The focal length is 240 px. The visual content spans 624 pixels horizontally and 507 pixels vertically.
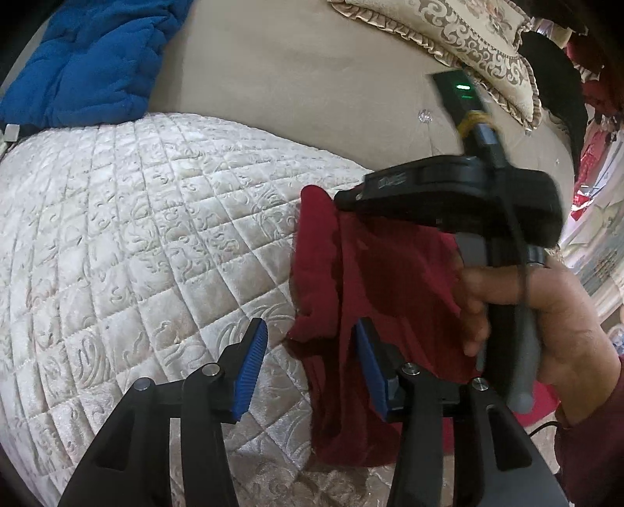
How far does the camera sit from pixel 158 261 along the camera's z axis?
14.3cm

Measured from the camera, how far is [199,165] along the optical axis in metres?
0.219

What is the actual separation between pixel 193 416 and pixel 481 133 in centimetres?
17.1

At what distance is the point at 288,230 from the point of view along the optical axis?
0.207m

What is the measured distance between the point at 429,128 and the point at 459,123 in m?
0.279

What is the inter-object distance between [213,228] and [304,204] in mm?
80

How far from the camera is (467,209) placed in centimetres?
9.2

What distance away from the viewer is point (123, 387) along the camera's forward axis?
0.086 metres

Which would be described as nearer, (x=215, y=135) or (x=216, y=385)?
(x=216, y=385)

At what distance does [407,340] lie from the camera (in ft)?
0.501

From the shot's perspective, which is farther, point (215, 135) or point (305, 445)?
point (215, 135)

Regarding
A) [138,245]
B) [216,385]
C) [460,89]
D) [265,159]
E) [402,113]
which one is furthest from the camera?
[402,113]

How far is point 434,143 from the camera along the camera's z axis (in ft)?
1.073

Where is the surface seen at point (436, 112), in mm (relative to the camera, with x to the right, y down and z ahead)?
(203, -242, 295)

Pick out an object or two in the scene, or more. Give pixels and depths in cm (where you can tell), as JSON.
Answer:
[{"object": "ornate cushion", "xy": [468, 43]}, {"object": "quilted white seat cover", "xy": [129, 234], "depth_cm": 14.4}, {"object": "small dark red garment", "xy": [374, 281]}, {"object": "beige sofa backrest", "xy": [296, 78], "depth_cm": 29.2}, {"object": "blue padded garment", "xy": [90, 59]}]

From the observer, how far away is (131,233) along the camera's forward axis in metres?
0.145

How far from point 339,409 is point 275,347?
2.13 inches

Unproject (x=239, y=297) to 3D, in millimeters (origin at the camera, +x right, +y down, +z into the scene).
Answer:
(-48, 24, 153)
